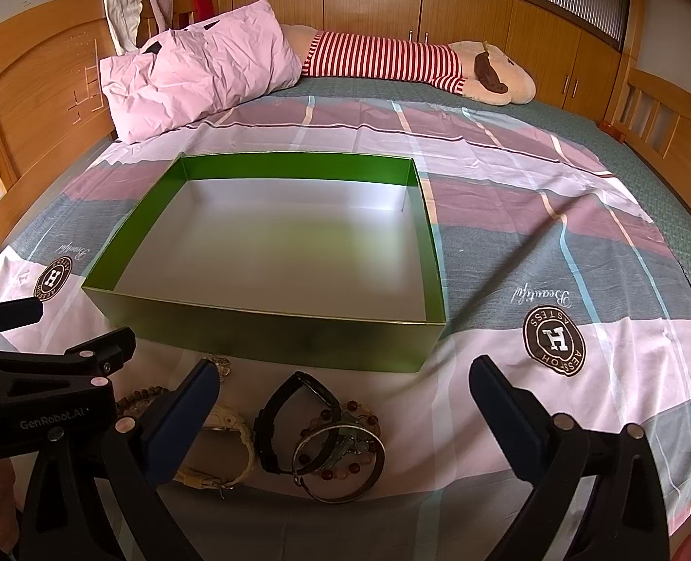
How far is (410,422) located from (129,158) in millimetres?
666

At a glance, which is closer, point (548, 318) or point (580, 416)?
point (580, 416)

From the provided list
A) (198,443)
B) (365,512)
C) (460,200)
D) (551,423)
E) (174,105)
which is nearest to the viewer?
(551,423)

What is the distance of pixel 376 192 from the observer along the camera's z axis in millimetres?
329

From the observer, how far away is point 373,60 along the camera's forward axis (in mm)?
787

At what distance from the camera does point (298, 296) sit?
0.27m

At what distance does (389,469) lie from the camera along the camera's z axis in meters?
0.17

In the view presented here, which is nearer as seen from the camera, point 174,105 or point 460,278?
point 460,278

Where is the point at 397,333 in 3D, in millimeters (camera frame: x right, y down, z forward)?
(31, 32, 176)

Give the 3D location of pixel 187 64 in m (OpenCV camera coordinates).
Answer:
(-0.361, -0.492, 0.480)

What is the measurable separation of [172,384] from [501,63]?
117.1 cm

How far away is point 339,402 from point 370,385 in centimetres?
2.7

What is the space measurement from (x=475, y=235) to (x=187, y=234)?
0.34 metres

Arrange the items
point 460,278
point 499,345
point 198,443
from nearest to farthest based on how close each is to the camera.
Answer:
point 198,443, point 499,345, point 460,278

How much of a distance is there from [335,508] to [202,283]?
23.0cm

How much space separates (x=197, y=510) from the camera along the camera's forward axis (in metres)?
0.14

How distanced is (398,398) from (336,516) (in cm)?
9.8

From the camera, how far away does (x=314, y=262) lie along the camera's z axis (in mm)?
291

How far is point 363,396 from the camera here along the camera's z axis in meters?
0.21

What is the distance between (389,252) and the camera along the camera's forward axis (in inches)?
11.94

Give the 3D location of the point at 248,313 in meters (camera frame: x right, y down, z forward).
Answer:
(-0.057, 0.019, 0.169)

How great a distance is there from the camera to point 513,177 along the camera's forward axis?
0.43 metres

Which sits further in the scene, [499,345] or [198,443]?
[499,345]
